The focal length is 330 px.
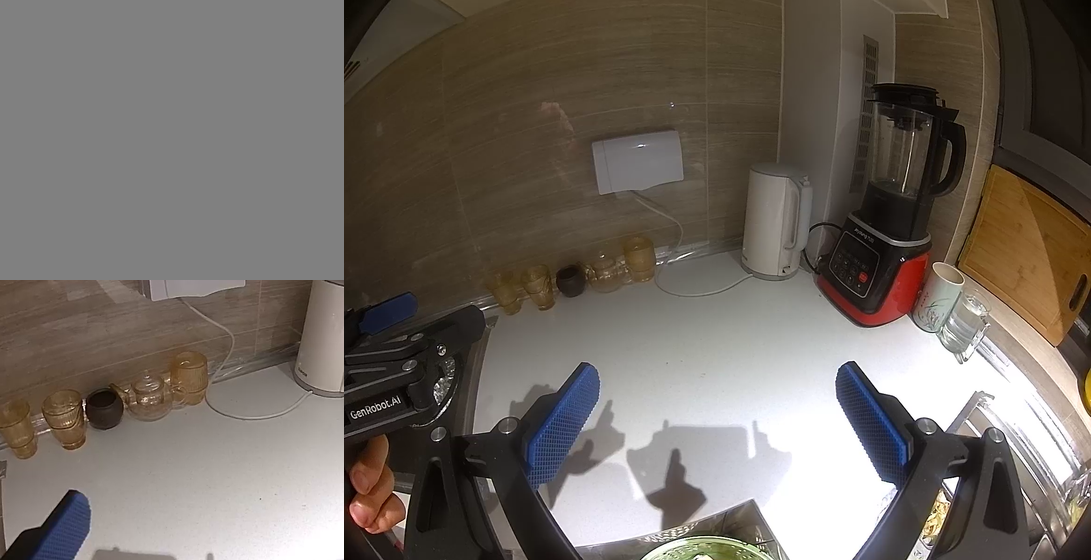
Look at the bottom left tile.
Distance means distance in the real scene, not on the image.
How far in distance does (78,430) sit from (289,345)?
21.37 inches

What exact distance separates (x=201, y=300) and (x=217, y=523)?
0.41m

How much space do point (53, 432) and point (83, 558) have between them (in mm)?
242

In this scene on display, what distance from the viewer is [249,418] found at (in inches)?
24.06

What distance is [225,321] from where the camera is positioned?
25.66 inches

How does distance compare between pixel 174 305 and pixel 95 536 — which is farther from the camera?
pixel 174 305

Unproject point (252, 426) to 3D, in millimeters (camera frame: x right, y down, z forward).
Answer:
(148, 12, 593)

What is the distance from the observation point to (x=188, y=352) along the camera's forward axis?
2.112ft

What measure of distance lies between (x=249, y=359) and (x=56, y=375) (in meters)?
0.43

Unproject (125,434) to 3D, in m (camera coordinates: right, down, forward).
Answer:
(-0.086, 0.026, 0.600)

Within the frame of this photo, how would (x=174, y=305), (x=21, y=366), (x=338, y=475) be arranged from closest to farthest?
1. (x=338, y=475)
2. (x=21, y=366)
3. (x=174, y=305)

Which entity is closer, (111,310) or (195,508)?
(195,508)

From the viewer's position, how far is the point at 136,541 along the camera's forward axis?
1.401 ft

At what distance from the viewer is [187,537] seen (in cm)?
42.7

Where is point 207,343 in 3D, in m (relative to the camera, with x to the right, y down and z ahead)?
(0.073, -0.160, 0.665)

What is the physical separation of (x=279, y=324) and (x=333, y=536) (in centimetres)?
50.9

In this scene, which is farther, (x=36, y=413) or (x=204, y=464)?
(x=36, y=413)

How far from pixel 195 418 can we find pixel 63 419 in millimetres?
247

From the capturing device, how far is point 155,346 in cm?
61.9

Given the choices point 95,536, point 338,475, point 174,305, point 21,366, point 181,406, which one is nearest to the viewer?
point 95,536

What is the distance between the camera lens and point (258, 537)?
0.41 metres

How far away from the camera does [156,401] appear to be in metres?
0.61

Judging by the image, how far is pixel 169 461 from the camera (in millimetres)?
540
